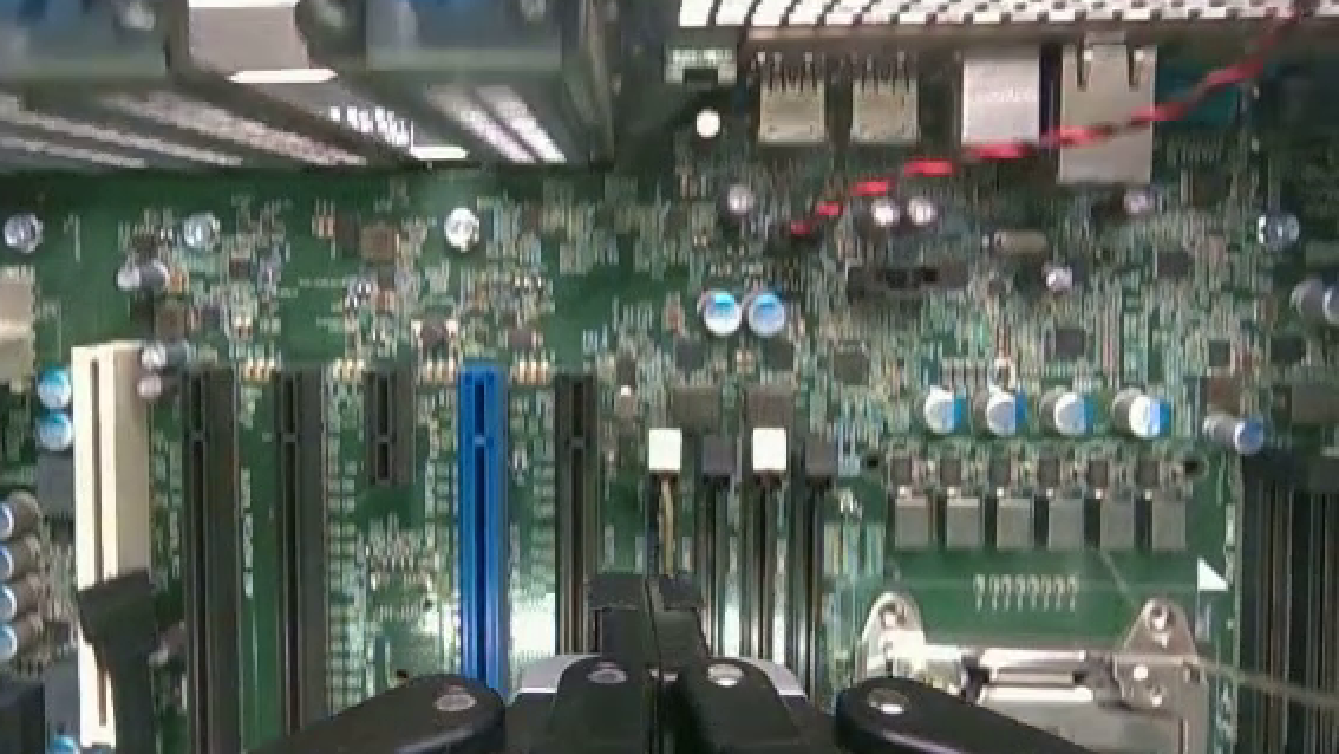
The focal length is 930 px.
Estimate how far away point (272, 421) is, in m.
0.206
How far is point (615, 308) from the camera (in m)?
0.202
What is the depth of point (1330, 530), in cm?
19.0
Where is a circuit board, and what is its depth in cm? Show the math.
Location: (1026, 533)
Opposite edges: (151, 475), (1274, 377)
Size in the image = sqrt((1274 - 151)^2 + (475 - 377)^2) = 1127 px
Real size ≈ 24.4 cm
Distance = focal length * real size / size in the image = 930 * 24.4 / 1127 = 20.1 cm
